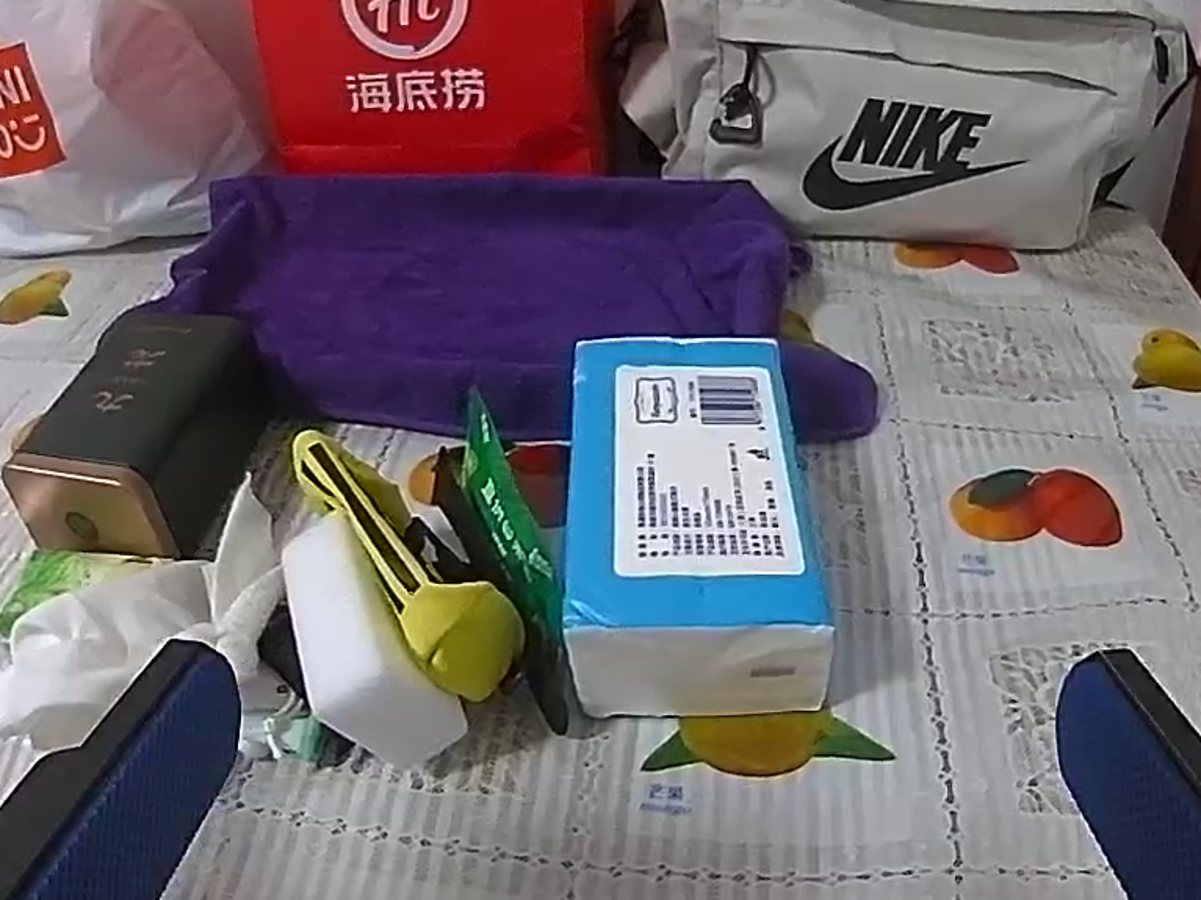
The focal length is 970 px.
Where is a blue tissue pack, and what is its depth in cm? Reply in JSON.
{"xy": [694, 606], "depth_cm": 30.6}
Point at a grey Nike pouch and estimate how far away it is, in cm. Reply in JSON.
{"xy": [877, 90], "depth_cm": 56.4}
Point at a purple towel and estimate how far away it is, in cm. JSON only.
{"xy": [381, 295], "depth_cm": 55.6}
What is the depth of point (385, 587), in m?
0.305
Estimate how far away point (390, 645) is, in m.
0.287
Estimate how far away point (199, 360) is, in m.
0.406
